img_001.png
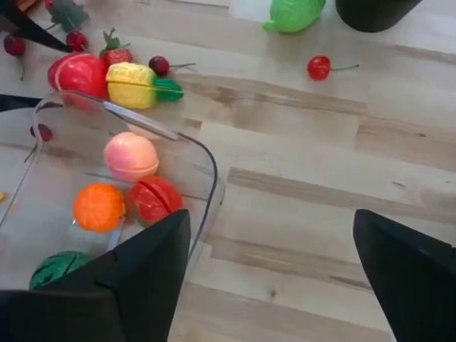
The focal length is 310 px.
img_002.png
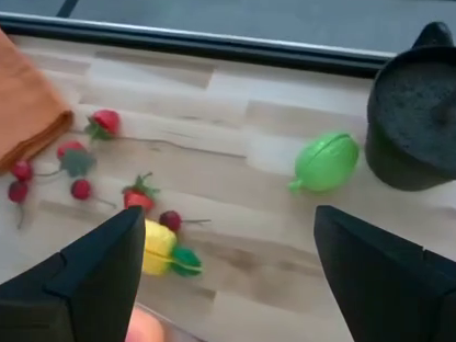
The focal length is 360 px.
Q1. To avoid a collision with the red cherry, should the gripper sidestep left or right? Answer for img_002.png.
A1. right

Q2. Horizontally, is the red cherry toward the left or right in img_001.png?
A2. right

